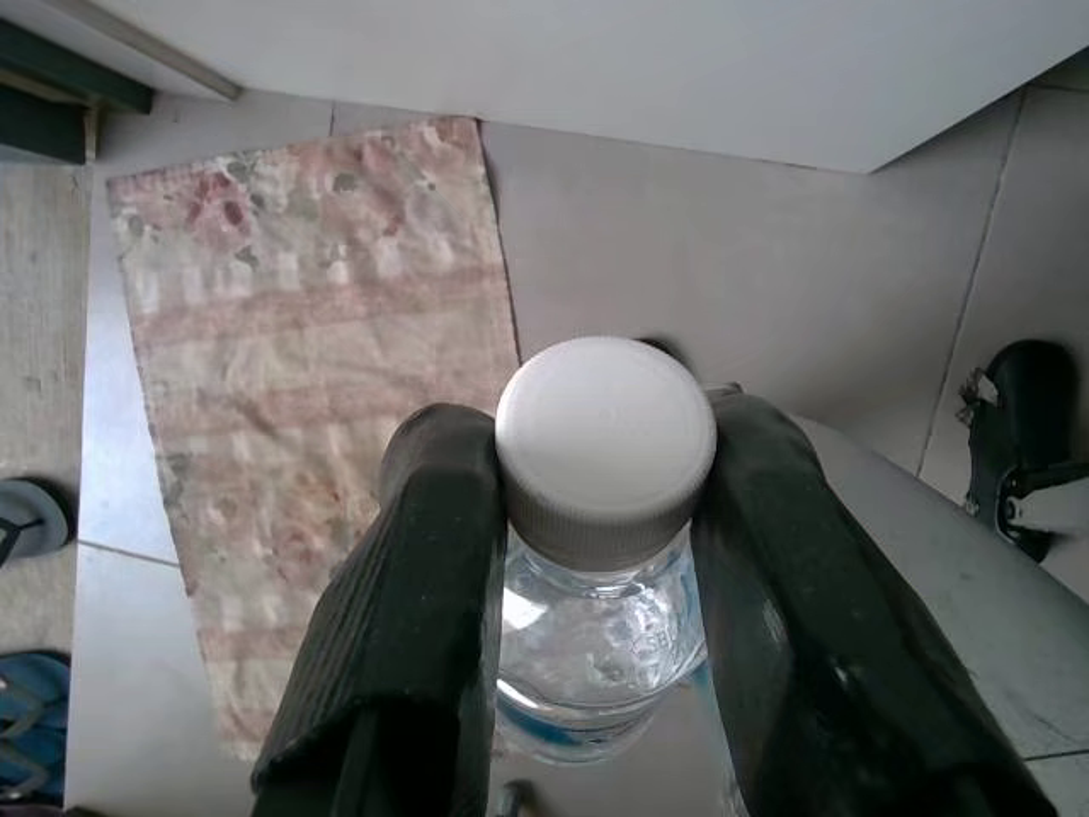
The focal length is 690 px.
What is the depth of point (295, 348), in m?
0.701
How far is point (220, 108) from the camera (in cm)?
67.1
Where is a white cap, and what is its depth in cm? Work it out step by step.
Position in the image: (603, 421)
Edges: (605, 337), (605, 571)
Size in pixels = 571 - 337 = 234 px
Physical size ≈ 3.0 cm
Distance from the camera = focal length * physical size / size in pixels = 690 * 3.0 / 234 = 8.8 cm
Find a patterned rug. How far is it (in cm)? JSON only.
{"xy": [315, 285], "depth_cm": 68.7}
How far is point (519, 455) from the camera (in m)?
0.082
